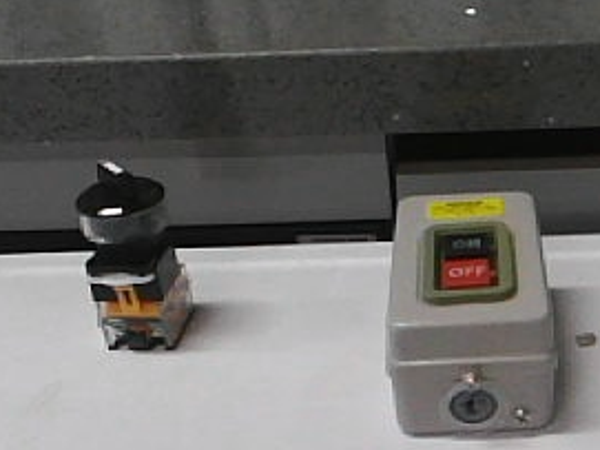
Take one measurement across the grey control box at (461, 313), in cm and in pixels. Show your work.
Real size ≈ 5.6 cm
Edges: (388, 313), (552, 313)
Apparent size = 552 - 388 = 164 px
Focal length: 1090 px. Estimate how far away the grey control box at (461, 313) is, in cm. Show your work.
Distance = focal length · real size / apparent size = 1090 · 5.6 / 164 = 37.2 cm
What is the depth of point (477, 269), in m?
0.389
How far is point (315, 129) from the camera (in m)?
0.485
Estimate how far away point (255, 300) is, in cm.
48.4
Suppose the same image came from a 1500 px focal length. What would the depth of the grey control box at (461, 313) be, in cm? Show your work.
Distance = focal length · real size / apparent size = 1500 · 5.6 / 164 = 51.2 cm
